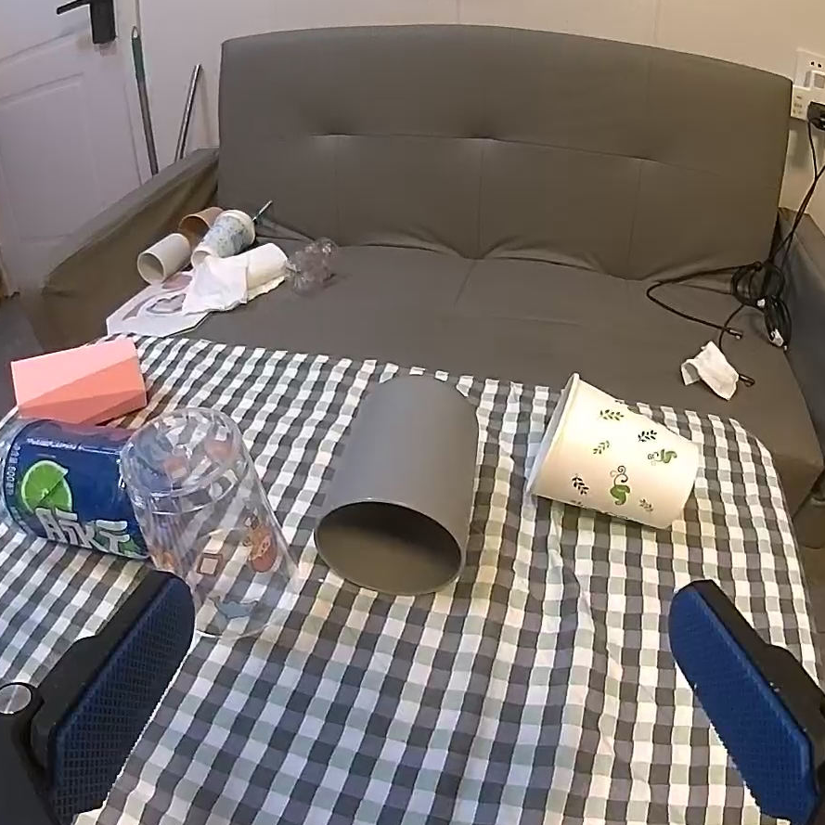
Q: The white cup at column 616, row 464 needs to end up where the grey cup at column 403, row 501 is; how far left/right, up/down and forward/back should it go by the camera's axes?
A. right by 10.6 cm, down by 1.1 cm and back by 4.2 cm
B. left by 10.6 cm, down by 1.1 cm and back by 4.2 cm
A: B. left by 10.6 cm, down by 1.1 cm and back by 4.2 cm
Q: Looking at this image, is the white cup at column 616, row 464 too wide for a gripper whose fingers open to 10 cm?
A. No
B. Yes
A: A. No
